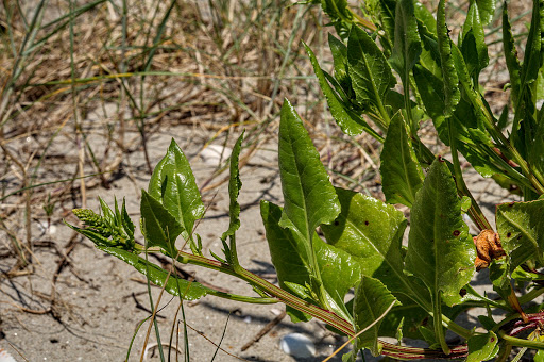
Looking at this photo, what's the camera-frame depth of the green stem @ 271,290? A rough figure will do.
About 49 cm from the camera.

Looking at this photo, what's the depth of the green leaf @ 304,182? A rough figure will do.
About 51 cm from the camera.

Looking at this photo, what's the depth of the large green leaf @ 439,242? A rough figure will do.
About 47 cm from the camera.

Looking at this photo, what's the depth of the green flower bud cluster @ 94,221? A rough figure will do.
About 47 cm from the camera.

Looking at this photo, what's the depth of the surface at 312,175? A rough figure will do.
About 50 cm from the camera.

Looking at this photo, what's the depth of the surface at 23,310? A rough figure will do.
About 70 cm from the camera.

